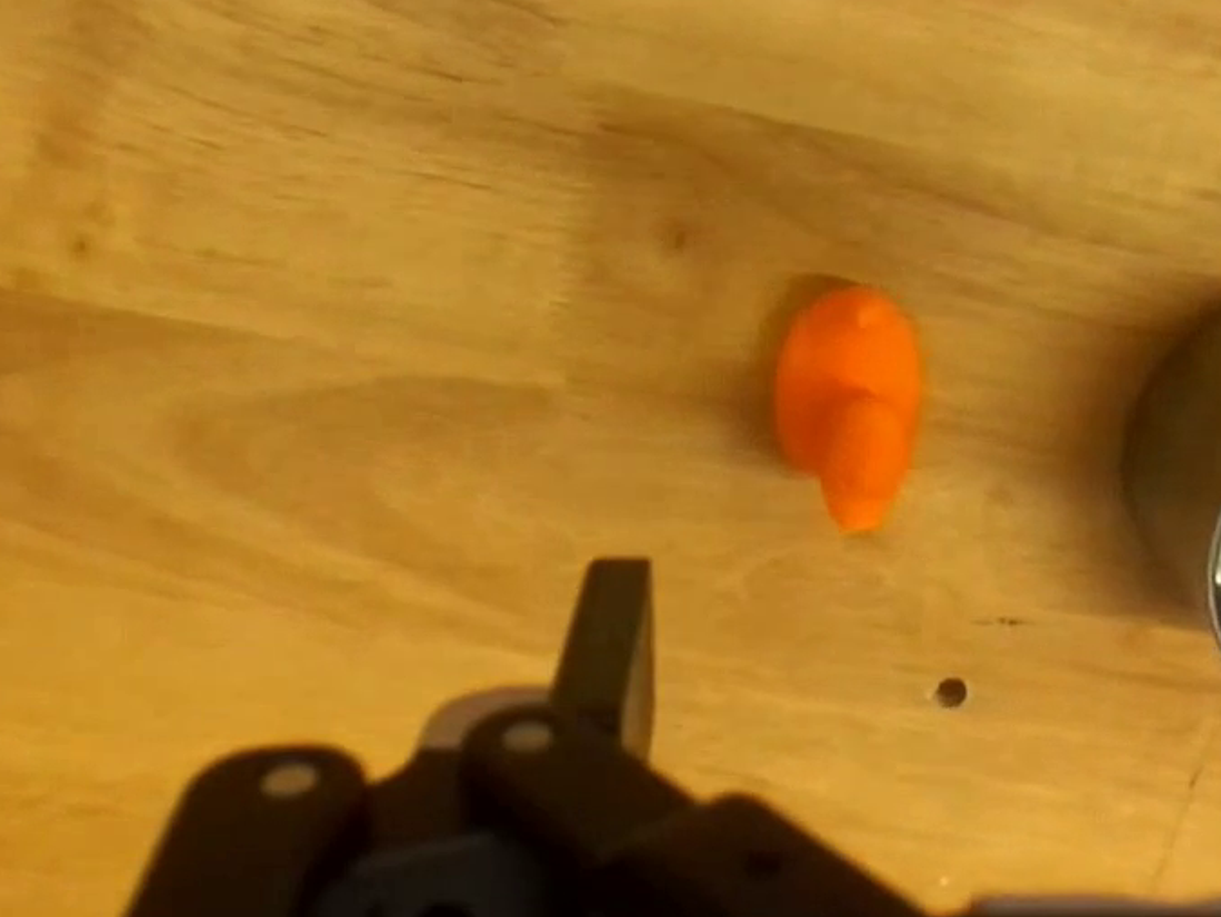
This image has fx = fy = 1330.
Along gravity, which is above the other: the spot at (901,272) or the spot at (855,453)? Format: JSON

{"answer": "spot at (855,453)"}

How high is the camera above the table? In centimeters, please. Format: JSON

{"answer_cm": 32.4}

